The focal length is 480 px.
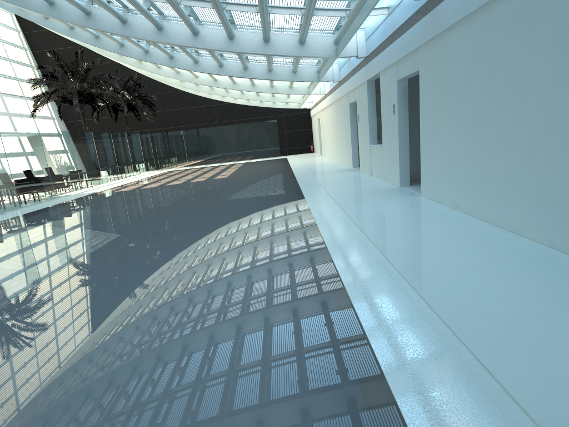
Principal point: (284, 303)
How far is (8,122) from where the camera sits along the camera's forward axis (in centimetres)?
2907

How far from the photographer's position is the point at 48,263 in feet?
23.8

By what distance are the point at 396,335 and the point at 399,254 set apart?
2159 millimetres

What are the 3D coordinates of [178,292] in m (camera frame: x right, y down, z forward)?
(-1.10, -0.12, 5.05)

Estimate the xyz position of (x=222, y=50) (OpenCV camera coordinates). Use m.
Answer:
(-1.69, -6.90, 13.19)

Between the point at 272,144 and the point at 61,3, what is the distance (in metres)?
24.4

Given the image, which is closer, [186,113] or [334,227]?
[334,227]

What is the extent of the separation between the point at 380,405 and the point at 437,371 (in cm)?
48

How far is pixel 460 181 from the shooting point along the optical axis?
288 inches

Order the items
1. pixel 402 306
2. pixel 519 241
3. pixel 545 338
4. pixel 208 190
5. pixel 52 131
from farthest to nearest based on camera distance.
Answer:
1. pixel 52 131
2. pixel 208 190
3. pixel 519 241
4. pixel 402 306
5. pixel 545 338

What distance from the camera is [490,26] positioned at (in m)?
5.83

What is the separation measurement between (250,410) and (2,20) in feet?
132

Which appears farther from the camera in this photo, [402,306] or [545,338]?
[402,306]

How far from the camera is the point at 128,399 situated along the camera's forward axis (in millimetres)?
2950

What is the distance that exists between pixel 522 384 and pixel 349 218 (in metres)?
5.73

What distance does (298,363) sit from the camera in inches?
125

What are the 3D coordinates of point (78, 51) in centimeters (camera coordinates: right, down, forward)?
(-1038, -1265, 2436)

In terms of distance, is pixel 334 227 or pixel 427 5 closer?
pixel 334 227

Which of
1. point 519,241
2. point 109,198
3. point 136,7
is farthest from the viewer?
point 109,198

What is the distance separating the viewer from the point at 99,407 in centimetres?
290

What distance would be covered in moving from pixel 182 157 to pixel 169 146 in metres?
1.23

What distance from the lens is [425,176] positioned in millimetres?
9076

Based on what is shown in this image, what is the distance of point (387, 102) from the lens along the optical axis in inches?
454
